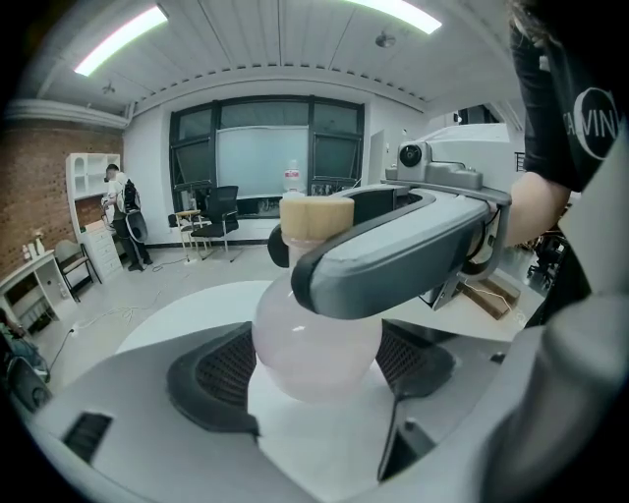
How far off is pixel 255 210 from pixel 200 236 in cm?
114.4

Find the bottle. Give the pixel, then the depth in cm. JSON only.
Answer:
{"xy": [314, 339], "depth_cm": 6.0}

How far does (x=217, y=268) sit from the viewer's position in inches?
63.67

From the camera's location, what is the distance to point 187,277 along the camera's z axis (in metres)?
1.39

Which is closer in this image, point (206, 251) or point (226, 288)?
point (226, 288)

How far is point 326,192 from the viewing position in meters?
2.54

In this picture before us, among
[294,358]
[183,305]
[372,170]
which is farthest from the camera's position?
[372,170]

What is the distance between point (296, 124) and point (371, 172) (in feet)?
4.99

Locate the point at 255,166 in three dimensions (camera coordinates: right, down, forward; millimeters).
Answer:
(-995, -1409, 2226)

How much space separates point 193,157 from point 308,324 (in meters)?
3.30

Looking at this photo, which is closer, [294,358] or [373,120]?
[294,358]

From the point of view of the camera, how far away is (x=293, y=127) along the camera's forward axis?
81.27 inches

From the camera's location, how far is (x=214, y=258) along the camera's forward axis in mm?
1839

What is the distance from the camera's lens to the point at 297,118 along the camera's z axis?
2.02 m

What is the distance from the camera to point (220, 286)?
12.64 inches

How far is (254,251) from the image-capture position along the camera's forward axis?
2.13 m

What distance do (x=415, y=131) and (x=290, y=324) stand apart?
3.46 m

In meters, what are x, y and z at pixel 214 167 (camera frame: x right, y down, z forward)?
(-1.704, -1.412, 2.079)
